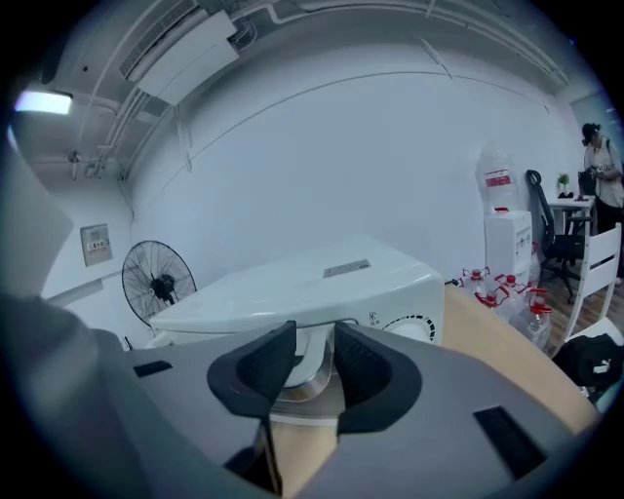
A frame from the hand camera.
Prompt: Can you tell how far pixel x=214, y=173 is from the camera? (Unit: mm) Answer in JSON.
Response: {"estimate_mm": 1047}

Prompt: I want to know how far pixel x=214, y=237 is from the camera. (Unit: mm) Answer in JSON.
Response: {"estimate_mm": 1149}

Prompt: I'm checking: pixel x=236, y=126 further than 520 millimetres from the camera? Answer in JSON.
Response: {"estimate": true}

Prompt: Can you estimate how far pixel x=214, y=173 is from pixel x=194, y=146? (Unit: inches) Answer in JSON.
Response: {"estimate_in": 20.2}

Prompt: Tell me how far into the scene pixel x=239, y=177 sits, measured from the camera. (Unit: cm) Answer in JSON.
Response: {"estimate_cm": 101.4}

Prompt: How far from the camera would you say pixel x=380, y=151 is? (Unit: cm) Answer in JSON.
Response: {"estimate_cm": 81.4}

